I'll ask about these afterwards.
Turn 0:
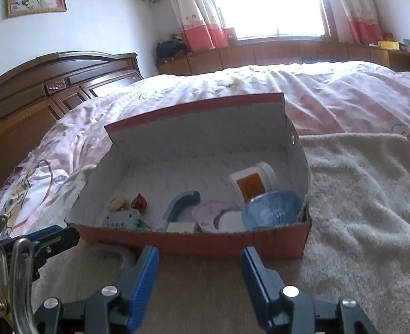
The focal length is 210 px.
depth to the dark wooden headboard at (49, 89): 95.2 centimeters
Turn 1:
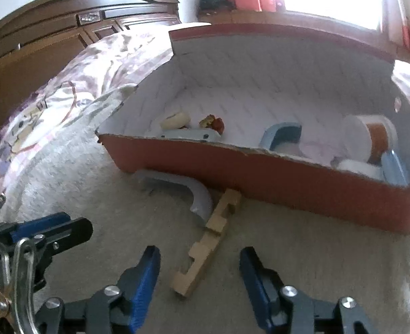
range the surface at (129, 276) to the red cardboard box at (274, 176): 9.4 centimeters
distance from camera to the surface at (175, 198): 15.7 centimeters
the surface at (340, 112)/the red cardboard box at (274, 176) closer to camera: The red cardboard box at (274, 176)
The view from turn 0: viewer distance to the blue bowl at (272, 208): 16.9 centimeters
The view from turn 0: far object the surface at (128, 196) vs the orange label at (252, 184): The surface at (128, 196)
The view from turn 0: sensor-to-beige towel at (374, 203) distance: 16.7 centimeters
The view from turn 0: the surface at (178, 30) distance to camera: 233.1 centimeters
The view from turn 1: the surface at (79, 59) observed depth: 51.4 centimeters
